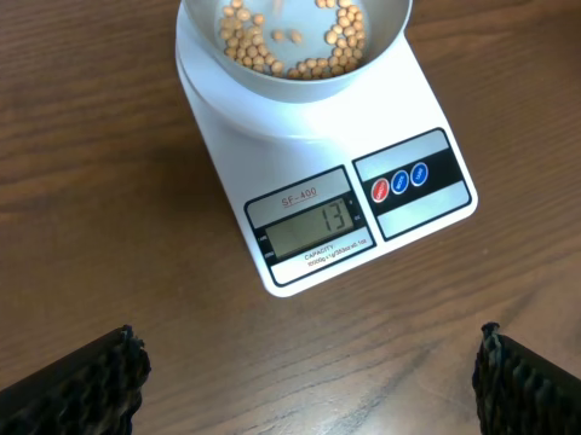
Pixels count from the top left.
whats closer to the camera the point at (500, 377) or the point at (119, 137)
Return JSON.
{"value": "point at (500, 377)"}
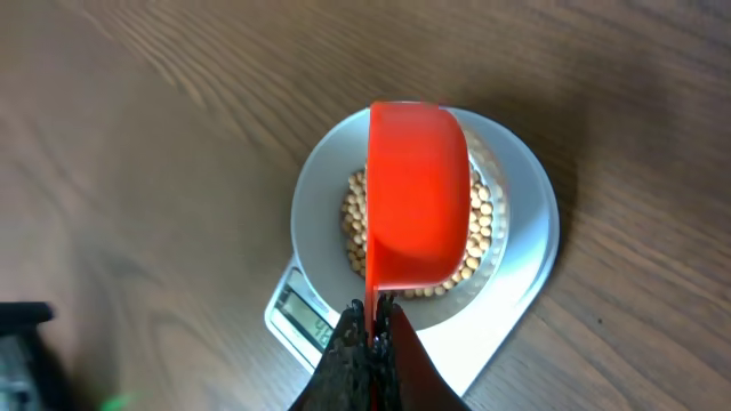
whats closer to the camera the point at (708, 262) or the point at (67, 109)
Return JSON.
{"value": "point at (708, 262)"}
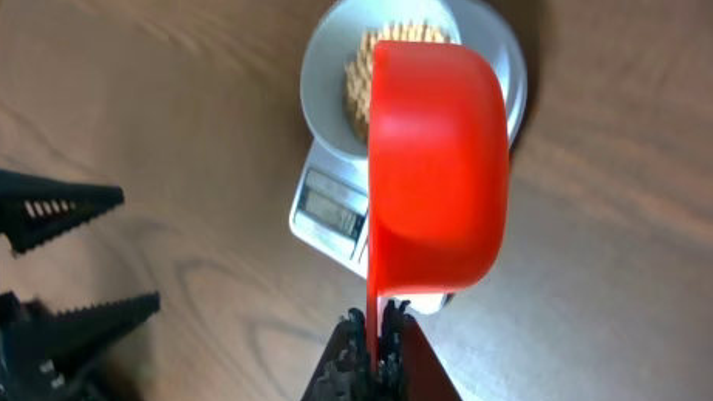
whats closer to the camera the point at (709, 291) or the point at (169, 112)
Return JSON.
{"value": "point at (709, 291)"}
